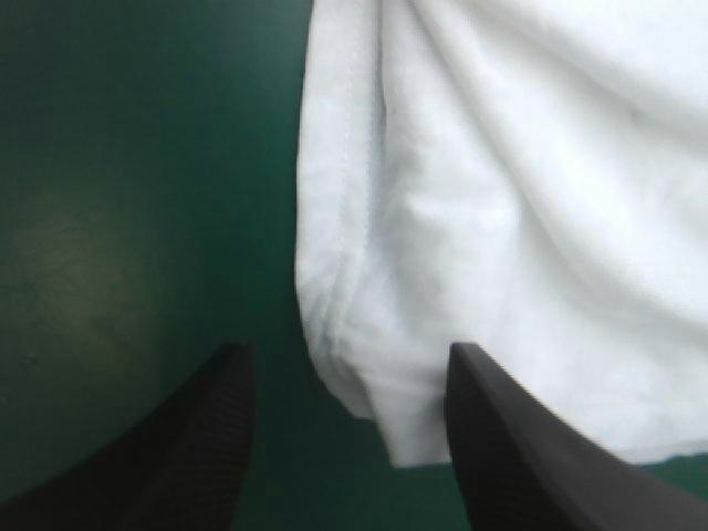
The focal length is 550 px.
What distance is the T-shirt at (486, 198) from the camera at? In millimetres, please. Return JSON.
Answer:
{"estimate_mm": 140}
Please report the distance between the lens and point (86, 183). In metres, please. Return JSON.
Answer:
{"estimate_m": 0.149}
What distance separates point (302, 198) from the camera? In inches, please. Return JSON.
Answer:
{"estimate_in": 5.9}
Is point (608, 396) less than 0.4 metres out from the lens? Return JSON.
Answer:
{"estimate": true}
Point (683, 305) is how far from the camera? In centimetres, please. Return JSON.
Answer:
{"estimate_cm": 15.0}
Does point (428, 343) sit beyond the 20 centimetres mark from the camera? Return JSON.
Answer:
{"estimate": false}
